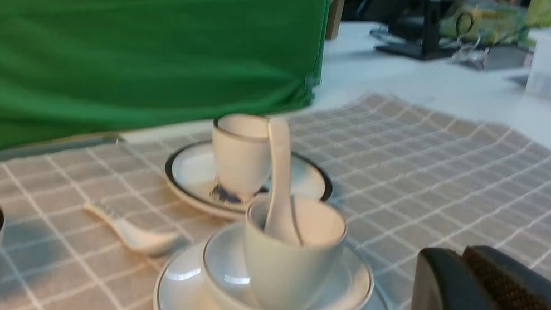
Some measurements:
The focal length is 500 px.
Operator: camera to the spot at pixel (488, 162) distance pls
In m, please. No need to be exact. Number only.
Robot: 0.77
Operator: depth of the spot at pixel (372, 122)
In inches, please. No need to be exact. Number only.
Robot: 34
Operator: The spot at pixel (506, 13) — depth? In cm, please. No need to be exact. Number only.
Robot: 174
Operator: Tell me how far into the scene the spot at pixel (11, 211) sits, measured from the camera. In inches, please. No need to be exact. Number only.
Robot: 19
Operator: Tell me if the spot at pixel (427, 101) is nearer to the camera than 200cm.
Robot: yes
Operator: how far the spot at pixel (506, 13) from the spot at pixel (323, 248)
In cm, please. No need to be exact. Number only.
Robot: 169
